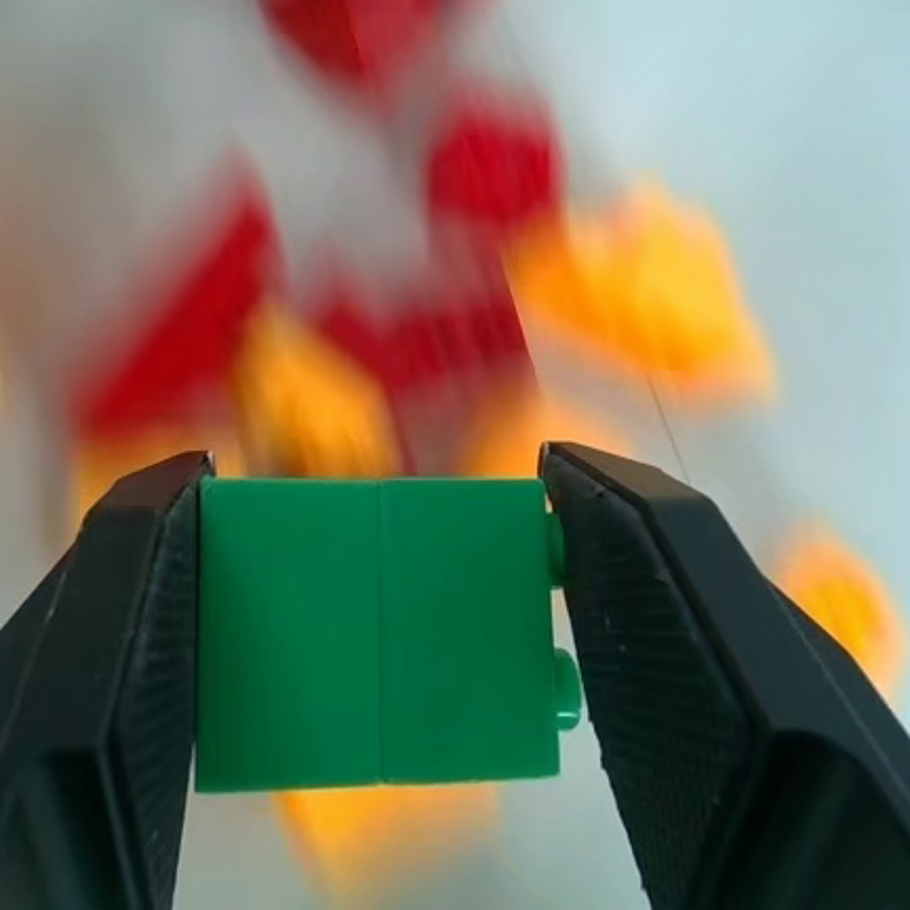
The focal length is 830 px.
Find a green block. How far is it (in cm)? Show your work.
Position in the image: (376, 614)
Edges: (201, 636), (550, 636)
Apparent size = 550 - 201 = 349 px
Real size: about 3.8 cm
Depth = focal length * real size / apparent size = 830 * 3.8 / 349 = 9.0 cm
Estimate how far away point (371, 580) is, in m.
0.090
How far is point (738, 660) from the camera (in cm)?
6.1
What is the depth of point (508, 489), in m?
0.094
